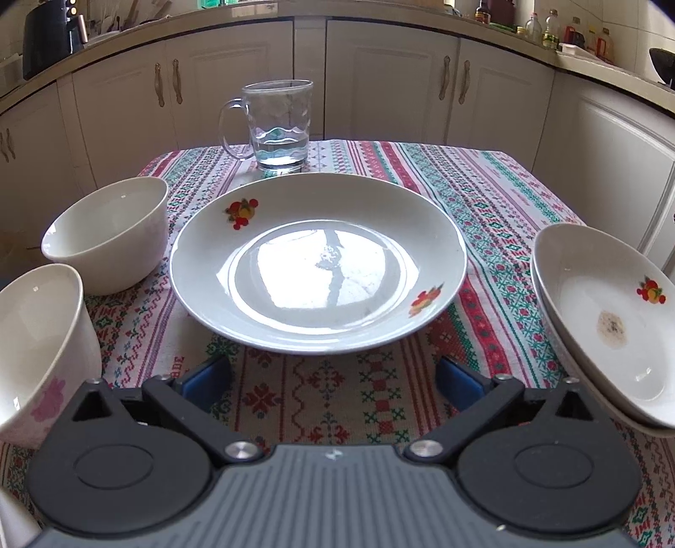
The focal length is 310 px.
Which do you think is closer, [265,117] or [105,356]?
[105,356]

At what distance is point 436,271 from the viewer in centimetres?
17.9

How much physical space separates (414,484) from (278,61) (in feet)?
3.009

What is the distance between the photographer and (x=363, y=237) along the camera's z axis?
0.768 feet

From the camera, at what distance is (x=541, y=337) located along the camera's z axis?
0.541ft

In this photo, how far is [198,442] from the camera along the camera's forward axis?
63 millimetres

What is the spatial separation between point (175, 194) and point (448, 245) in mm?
278

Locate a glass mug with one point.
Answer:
(278, 126)

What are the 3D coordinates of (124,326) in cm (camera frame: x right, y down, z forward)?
(-13.3, 2.7, 16.7)

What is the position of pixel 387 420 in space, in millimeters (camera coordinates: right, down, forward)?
(24, 62, 132)

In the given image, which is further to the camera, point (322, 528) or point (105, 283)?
point (105, 283)

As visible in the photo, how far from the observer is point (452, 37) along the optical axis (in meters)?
0.635

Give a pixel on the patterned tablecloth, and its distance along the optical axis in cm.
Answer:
(484, 189), 31.8 cm

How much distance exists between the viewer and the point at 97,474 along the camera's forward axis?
0.128 feet

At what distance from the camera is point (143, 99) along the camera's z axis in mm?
694

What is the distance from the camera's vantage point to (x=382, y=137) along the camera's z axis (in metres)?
0.862

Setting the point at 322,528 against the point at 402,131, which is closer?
the point at 322,528

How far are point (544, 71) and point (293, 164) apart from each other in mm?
971

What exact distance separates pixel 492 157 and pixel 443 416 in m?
0.413
